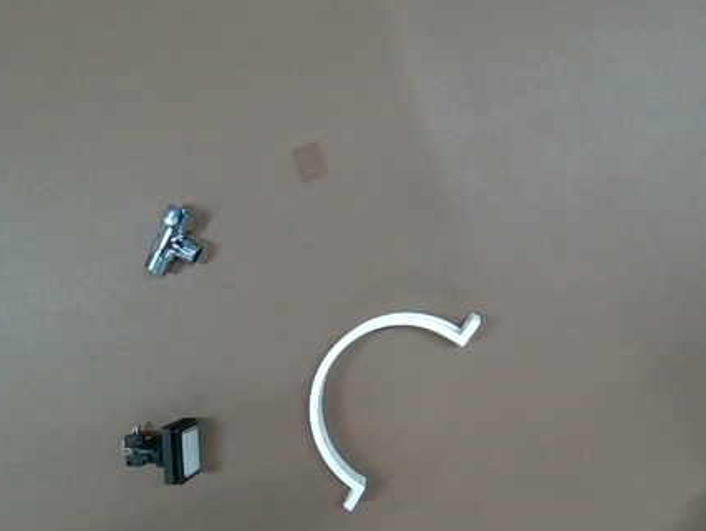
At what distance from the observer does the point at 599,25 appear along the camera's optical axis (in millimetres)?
529

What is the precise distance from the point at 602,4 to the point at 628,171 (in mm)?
138

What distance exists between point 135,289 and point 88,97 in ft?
0.538

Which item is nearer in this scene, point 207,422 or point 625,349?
point 625,349

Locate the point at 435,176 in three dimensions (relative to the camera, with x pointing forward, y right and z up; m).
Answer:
(0.543, 0.070, 0.074)

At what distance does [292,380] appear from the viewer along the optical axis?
55.8 cm

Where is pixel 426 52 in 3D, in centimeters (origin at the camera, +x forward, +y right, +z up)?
(54.2, 6.2, 17.5)

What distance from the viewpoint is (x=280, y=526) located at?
22.10 inches

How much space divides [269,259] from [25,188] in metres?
0.215

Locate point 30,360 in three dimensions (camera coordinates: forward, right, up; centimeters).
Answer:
(58.0, -28.0, -8.4)

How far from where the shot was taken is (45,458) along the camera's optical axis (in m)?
0.581

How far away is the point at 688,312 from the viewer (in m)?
0.524

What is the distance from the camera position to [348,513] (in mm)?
556

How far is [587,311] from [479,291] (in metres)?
0.094

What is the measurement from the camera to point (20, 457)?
58.3 cm

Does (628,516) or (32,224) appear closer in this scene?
(628,516)

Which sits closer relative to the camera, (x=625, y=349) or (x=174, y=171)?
(x=625, y=349)

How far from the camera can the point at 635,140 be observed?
527mm

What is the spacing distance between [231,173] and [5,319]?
0.235 m

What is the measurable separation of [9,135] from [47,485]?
0.999ft

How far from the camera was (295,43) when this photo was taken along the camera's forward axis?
553mm
